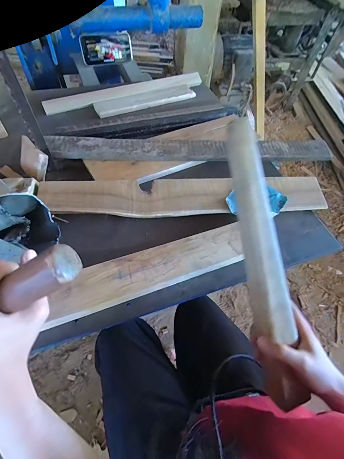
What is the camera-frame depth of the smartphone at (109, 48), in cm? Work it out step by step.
Edges: (81, 51), (131, 46)
Real span across the view ≈ 15.6 cm
Span in the image = √((131 - 81)² + (51 - 46)²) = 50 px
Focal length ≈ 240 px
Distance from the camera = focal length × real span / span in the image = 240 × 15.6 / 50 = 74.9 cm
